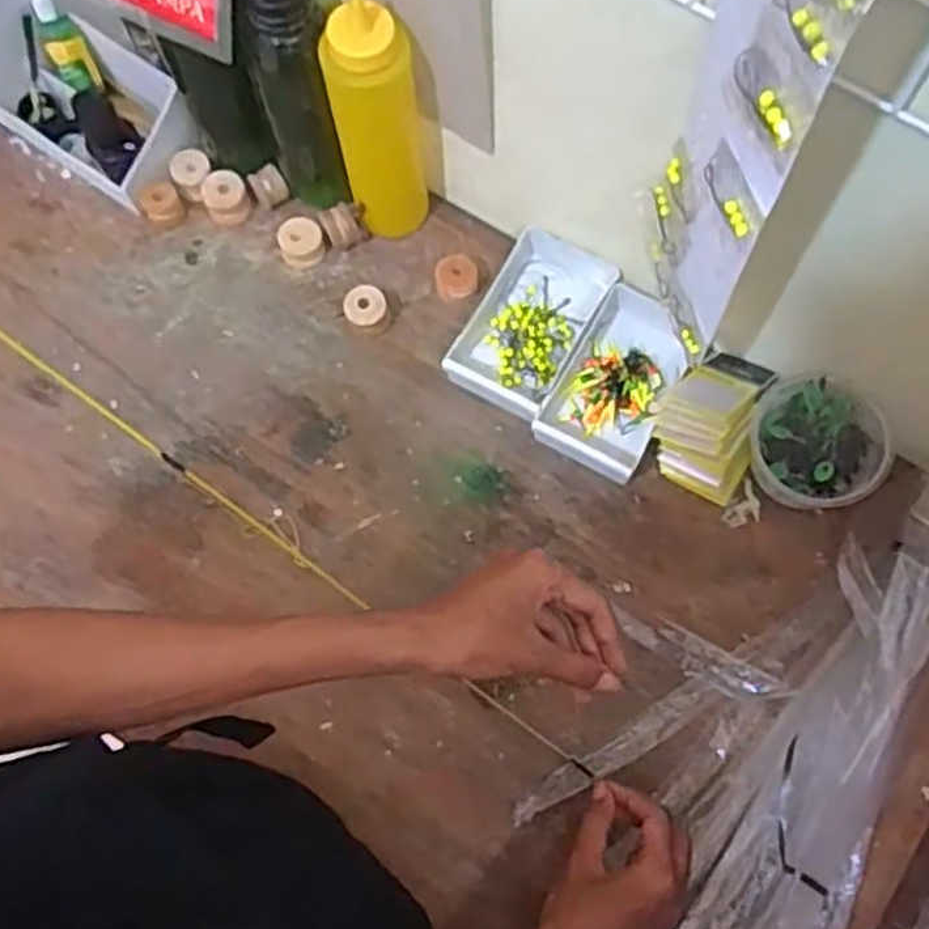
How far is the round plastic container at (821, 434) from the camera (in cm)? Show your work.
Edge pixels: (750, 442), (890, 443)
Physical size: about 10.6 cm
Size in pixels = sqrt((890 - 750)^2 + (443 - 442)^2) = 140 px
Focal length: about 900 px
Depth = focal length * physical size / size in pixels = 900 * 10.6 / 140 = 68.1 cm
